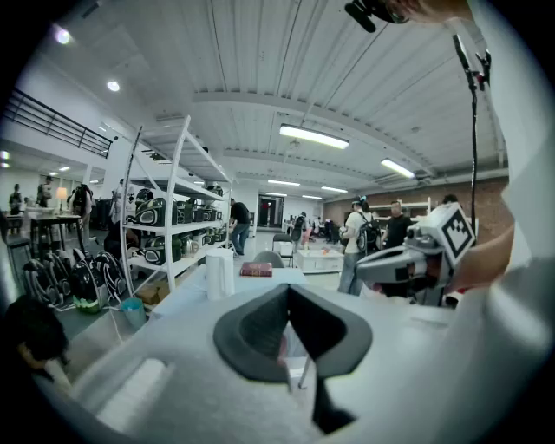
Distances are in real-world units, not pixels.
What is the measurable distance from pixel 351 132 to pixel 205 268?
292.7cm

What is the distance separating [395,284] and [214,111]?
2836mm

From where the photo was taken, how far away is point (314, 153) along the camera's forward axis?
314.5cm

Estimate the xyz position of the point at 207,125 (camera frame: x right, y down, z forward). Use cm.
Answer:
(-151.0, -188.5, 202.5)

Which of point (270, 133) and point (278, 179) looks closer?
point (270, 133)

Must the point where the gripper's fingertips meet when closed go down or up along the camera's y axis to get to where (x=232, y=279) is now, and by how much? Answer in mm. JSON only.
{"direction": "down", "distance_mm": 250}

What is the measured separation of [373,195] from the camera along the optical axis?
186.62 inches

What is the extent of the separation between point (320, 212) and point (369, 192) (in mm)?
2248

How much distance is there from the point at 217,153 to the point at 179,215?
7.136 ft

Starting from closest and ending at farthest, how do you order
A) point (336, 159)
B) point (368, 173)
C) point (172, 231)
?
point (172, 231) → point (336, 159) → point (368, 173)

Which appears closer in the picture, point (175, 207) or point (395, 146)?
point (175, 207)

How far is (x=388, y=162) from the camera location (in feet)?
7.065

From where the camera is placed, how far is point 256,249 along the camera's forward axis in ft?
13.869

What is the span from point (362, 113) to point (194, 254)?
120.11 inches

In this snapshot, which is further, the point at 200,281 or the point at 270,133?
the point at 270,133

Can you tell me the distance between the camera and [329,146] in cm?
269.1

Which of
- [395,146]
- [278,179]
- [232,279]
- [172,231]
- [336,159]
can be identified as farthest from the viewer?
[278,179]

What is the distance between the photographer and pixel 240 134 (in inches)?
97.39

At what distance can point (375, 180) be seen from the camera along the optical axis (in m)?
3.916

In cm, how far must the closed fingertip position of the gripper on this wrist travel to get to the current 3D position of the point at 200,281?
84.2

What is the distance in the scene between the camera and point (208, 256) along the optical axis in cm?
52.6

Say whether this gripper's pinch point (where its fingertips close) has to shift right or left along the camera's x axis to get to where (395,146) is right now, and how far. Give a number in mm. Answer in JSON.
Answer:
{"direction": "right", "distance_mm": 2107}

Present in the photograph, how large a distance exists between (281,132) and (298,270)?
1995mm

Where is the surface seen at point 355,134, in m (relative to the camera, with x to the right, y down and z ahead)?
(1.335, -1.625, 2.035)

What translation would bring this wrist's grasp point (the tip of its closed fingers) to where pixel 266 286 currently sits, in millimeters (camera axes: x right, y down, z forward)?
(-117, 353, 641)

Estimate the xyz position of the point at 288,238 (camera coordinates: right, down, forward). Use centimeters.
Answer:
(9.2, 41.4, 294.0)

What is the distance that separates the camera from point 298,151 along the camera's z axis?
3.090m
